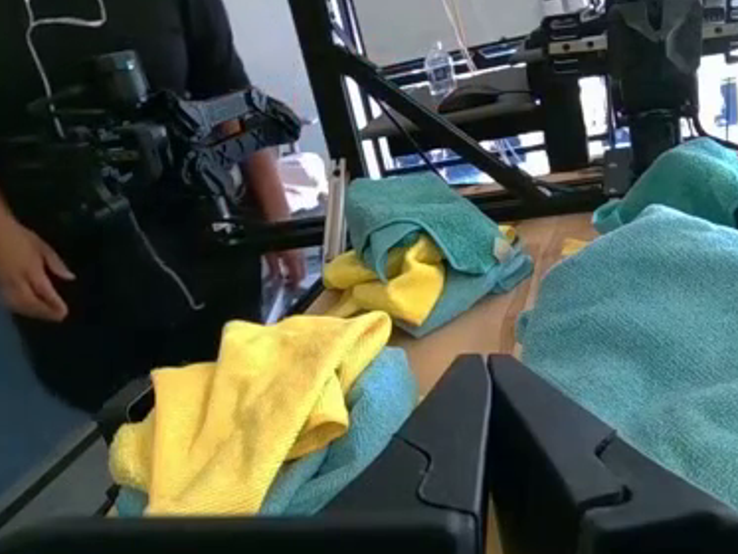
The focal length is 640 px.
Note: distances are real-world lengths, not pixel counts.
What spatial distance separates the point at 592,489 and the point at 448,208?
0.551m

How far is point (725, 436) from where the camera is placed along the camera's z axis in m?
0.243

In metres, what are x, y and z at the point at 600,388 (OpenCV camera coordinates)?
(0.106, 0.051, 0.286)

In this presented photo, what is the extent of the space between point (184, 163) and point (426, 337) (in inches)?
16.41

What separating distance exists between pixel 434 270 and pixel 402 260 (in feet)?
0.093

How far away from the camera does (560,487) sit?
0.063 metres

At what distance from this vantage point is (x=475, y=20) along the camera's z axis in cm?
311.8

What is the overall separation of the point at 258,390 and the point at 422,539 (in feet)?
1.113

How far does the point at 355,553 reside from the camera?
3.5 cm

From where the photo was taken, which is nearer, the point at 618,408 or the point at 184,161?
the point at 618,408

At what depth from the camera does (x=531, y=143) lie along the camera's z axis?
3.767 feet

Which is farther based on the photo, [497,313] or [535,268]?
[535,268]

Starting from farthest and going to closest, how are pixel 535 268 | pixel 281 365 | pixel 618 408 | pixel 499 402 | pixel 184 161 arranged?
pixel 184 161 > pixel 535 268 > pixel 281 365 > pixel 618 408 > pixel 499 402

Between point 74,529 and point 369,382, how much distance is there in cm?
33.4

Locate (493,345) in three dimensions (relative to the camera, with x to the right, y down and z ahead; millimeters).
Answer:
(99, 54, 498)

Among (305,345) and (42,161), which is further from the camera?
(42,161)

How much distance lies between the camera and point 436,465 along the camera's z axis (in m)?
0.067

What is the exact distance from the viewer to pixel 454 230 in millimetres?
575

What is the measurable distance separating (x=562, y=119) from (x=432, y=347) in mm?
688

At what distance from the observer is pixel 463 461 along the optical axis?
68mm

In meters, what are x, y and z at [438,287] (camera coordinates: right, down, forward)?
(0.061, 0.009, 0.549)

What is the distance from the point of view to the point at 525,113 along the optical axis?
1.130 meters

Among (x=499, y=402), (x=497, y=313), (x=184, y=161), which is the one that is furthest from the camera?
(x=184, y=161)
